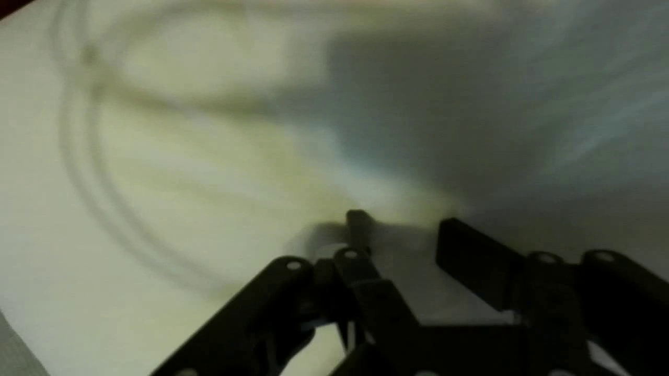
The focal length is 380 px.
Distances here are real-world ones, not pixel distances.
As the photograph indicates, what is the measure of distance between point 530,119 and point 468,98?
25 mm

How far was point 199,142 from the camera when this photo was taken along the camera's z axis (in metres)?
0.175

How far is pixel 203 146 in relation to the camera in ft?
0.575

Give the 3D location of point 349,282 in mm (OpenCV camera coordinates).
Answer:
(4, 26, 107)

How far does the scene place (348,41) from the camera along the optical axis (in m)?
0.148

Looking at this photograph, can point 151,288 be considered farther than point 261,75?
Yes

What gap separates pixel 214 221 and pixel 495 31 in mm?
146

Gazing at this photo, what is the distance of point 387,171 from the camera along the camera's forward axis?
16.1cm

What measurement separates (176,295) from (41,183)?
3.73 inches

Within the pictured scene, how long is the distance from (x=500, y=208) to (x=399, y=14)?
86 mm

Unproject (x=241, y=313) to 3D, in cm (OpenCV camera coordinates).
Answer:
(-2.4, 3.1, 9.7)

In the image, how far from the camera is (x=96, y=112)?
0.184m

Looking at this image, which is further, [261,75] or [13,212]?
[13,212]

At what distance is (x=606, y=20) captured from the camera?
13.4cm

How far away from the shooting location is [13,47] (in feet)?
0.626

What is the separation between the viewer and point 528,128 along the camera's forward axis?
0.148 metres

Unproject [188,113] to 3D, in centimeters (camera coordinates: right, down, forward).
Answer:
(-6.7, -3.5, 17.2)

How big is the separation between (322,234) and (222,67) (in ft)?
0.278

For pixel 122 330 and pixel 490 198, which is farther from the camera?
pixel 122 330

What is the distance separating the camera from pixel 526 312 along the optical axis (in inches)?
3.71

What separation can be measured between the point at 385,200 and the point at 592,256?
0.249 feet
